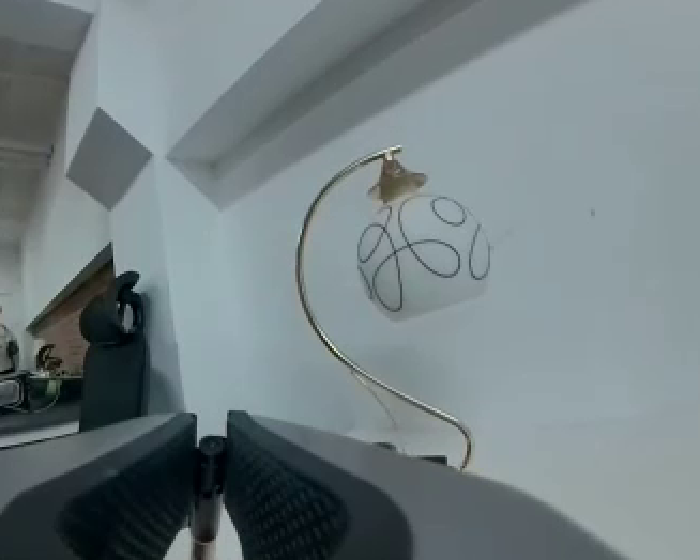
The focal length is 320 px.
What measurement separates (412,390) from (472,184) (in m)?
0.356

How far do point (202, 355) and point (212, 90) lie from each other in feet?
2.059

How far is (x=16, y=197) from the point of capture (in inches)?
101.66

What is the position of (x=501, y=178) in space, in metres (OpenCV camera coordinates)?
(0.241, -0.149, 0.510)

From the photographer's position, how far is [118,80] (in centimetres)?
64.6

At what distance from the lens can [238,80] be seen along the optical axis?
1.852ft

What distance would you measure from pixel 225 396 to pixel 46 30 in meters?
1.433

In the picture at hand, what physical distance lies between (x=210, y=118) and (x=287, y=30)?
0.935 ft

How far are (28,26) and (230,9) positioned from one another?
883 mm

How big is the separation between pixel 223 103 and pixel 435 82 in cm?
43.6

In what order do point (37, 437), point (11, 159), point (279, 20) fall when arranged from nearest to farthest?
point (279, 20), point (37, 437), point (11, 159)

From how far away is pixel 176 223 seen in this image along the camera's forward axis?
720mm

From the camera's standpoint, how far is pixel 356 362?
0.652 m

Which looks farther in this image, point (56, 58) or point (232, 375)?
point (56, 58)

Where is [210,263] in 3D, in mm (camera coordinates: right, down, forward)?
(-355, -40, 786)

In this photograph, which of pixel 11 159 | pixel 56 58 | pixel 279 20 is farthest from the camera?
pixel 11 159

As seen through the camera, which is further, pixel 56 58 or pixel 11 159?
pixel 11 159

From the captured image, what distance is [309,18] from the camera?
47.7 centimetres

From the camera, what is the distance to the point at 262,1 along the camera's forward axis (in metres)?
0.510

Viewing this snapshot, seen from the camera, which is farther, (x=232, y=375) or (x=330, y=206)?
(x=232, y=375)

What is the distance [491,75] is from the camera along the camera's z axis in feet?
1.628

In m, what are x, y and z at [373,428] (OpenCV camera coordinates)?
(0.057, 0.286, 0.633)

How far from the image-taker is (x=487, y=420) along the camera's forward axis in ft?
1.743
